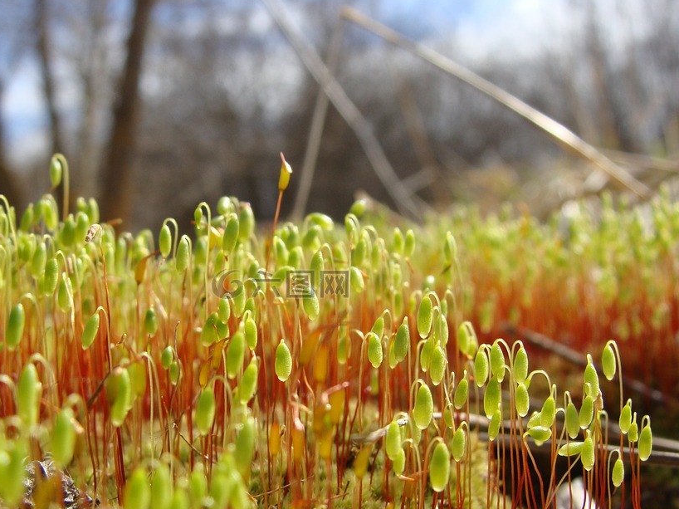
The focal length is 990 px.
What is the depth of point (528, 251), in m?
0.13
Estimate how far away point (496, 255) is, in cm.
12.8
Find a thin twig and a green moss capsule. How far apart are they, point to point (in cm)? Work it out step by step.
Thin twig: pixel (506, 102), depth ≈ 11.0 cm
Green moss capsule: pixel (29, 396), depth ≈ 5.6 cm
Gap in the image plane ≈ 4.8 cm
Depth gap = 11.0 − 5.6 = 5.4 cm
Distance = √(gap in the image plane² + depth gap²) = √(4.8² + 5.4²) = 7.2 cm
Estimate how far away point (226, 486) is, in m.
0.06
